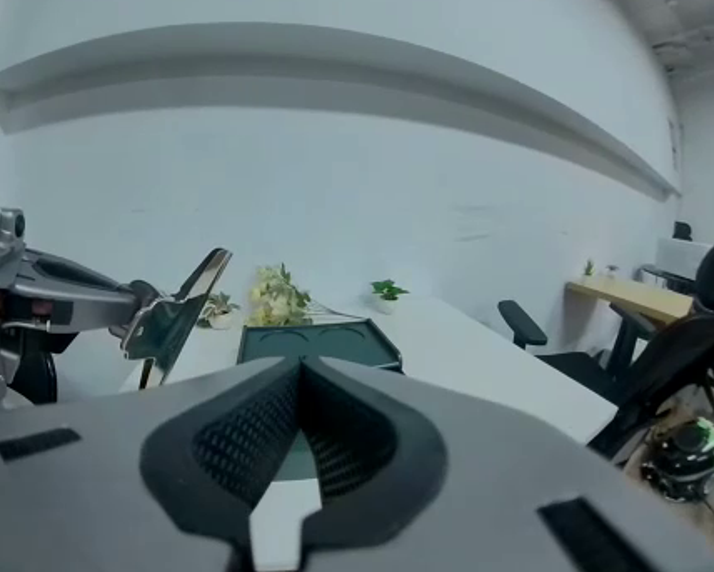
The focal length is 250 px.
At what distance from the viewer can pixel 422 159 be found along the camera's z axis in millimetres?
720

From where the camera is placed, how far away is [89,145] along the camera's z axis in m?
0.39

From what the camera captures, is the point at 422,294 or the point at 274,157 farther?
the point at 422,294

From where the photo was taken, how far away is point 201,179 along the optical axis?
53.6 cm

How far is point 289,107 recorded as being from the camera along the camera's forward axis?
1.809 ft

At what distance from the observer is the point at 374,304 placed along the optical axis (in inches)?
30.04

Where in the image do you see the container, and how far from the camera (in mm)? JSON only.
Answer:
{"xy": [319, 346], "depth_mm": 417}

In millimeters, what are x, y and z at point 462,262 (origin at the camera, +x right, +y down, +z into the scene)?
(373, -74, 879)

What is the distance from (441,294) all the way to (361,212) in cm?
40.9

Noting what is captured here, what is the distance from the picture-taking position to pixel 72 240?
0.45m

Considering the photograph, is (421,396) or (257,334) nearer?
(421,396)

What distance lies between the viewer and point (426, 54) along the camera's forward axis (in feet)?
1.65

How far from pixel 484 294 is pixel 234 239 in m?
0.90

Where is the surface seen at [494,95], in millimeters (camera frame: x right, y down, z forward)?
(529, -645, 717)

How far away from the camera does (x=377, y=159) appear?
0.67 metres

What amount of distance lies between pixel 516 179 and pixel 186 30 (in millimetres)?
1161

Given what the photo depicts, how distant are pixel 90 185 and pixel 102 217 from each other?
0.338ft

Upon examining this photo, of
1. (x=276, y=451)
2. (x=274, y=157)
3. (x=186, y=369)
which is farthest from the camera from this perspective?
(x=274, y=157)
